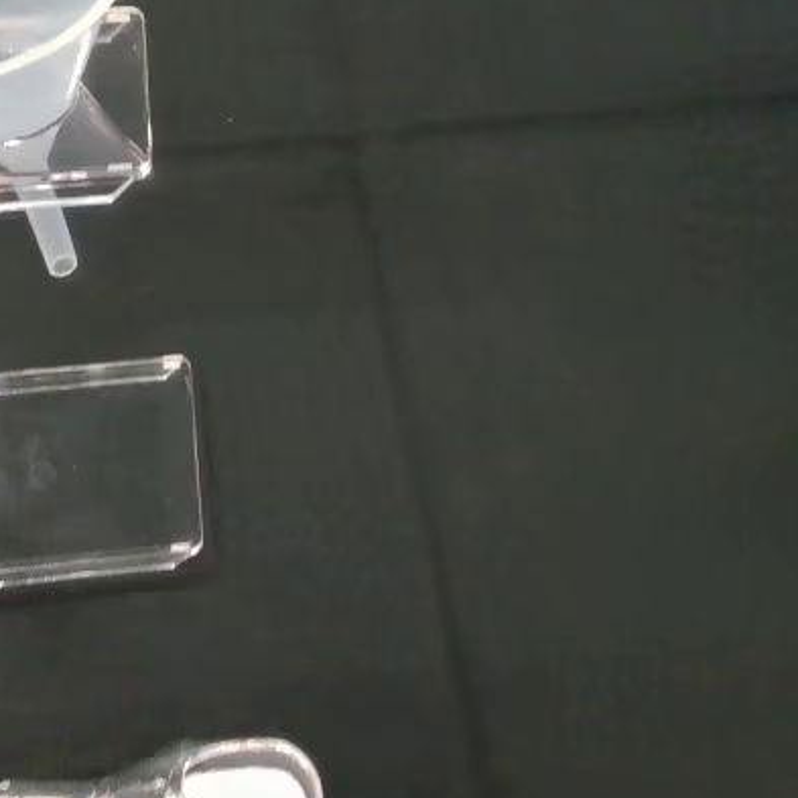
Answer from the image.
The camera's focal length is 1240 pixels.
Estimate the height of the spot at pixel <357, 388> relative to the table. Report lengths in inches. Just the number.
0.0
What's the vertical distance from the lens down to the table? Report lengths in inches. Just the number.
15.9
